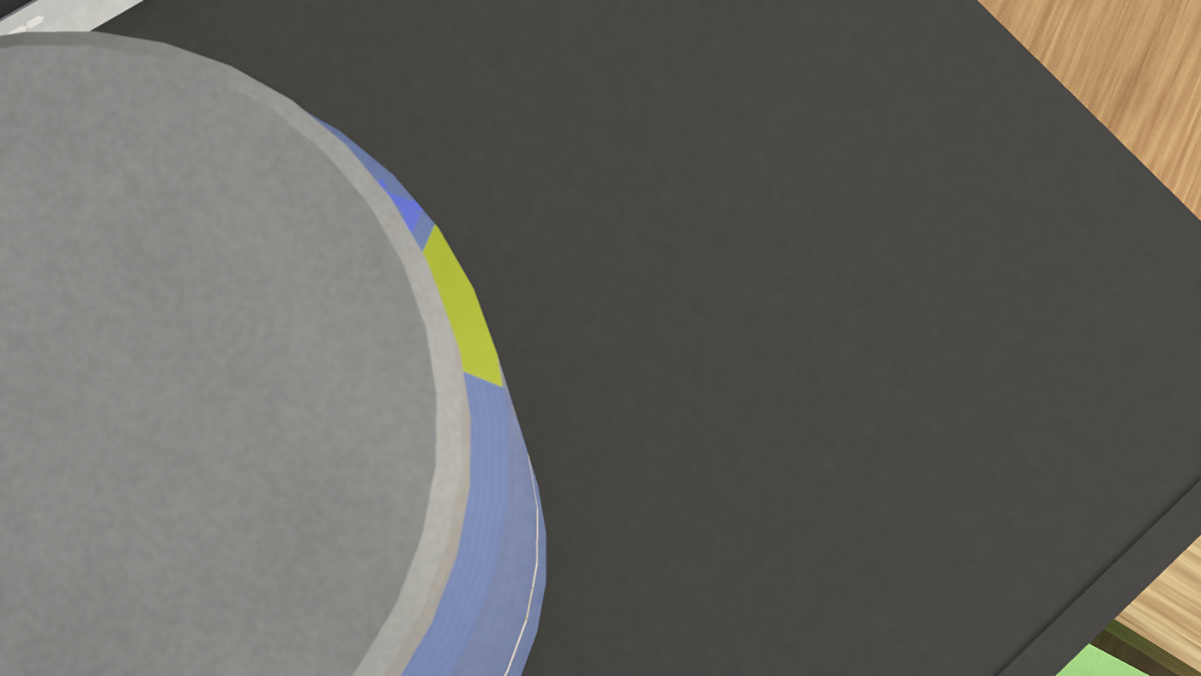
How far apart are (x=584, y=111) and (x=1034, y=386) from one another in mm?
78

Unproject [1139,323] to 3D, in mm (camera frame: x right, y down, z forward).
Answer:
(79, -2, 307)

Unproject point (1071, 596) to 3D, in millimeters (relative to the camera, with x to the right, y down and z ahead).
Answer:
(67, 37, 300)

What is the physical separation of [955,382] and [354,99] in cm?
9.8

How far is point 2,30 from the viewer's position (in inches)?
12.18

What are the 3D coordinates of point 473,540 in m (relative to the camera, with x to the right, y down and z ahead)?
(-0.012, 0.019, 0.196)

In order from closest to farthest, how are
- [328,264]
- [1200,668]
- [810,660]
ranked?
[328,264]
[810,660]
[1200,668]

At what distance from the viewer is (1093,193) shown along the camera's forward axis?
12.25 inches

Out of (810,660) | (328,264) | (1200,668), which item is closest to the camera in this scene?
(328,264)

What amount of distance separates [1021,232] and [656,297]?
5.5 centimetres

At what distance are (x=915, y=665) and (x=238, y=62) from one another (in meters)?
0.134

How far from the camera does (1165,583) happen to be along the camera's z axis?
0.597 metres

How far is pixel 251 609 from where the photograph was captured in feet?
0.581

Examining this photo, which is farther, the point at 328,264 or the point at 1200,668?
the point at 1200,668

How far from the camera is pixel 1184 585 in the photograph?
596mm

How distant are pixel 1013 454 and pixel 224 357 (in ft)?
0.505

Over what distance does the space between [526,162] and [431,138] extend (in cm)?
1.5

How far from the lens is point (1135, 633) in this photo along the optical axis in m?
0.576

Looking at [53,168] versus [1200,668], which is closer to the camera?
[53,168]

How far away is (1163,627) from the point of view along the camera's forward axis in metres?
0.574

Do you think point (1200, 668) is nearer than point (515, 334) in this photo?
No

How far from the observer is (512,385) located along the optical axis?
30.6cm

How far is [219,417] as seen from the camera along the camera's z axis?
0.180 m
